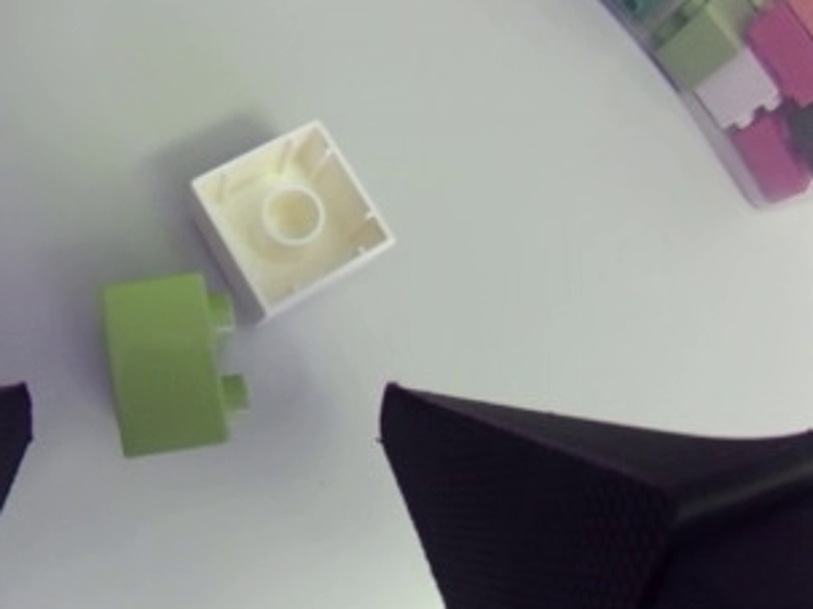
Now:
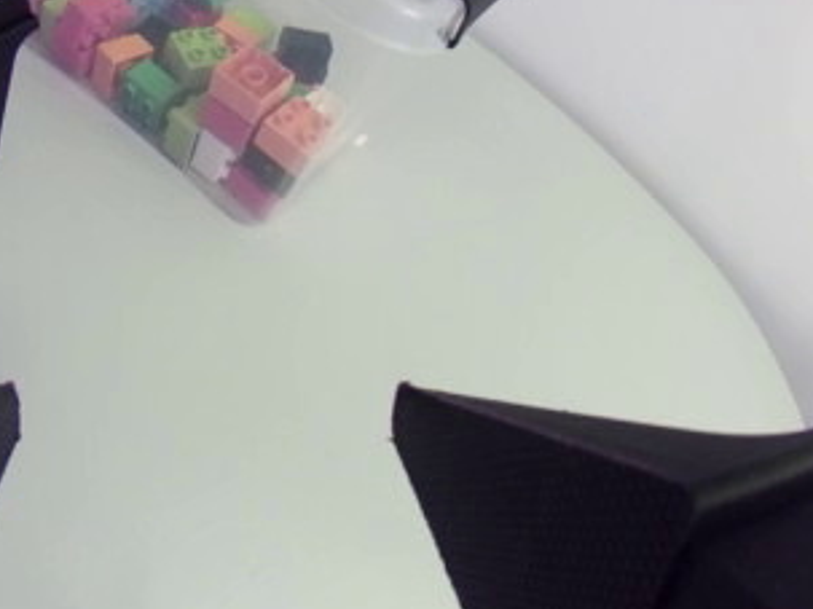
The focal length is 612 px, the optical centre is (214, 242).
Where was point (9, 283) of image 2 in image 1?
[456, 306]
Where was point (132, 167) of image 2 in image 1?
[609, 74]
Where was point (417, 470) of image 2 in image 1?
on the gripper
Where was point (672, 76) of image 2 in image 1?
out of view
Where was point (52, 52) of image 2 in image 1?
out of view
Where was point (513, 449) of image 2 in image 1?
on the gripper
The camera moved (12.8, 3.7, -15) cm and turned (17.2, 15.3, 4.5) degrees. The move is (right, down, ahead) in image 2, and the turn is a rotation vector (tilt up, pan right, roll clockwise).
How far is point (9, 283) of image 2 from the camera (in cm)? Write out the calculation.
Match in image 1: (456, 306)
Lens distortion: too large to triangulate
Estimated depth: about 29.6 cm
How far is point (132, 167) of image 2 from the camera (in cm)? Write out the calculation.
Match in image 1: (609, 74)
Lens distortion: too large to triangulate
Estimated depth: about 35.9 cm
